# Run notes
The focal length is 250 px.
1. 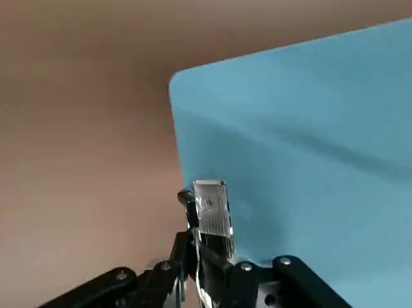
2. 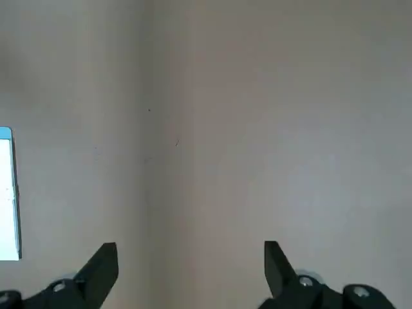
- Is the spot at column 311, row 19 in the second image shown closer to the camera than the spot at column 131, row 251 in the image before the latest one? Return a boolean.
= false
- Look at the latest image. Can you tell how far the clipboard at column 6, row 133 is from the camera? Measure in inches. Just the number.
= 22.7
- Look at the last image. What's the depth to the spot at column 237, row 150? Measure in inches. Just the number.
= 23.1
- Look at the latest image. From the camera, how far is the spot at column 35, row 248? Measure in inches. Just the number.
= 23.9
